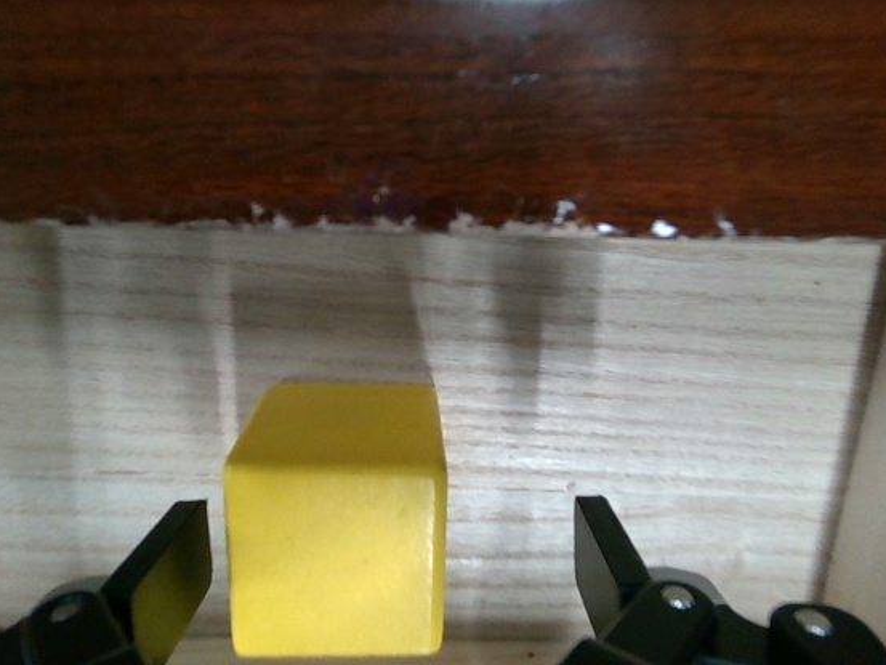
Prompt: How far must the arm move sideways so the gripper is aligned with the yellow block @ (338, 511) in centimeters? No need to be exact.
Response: 1 centimetre left.

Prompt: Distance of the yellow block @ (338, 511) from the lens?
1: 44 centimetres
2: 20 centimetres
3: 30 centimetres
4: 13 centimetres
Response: 4

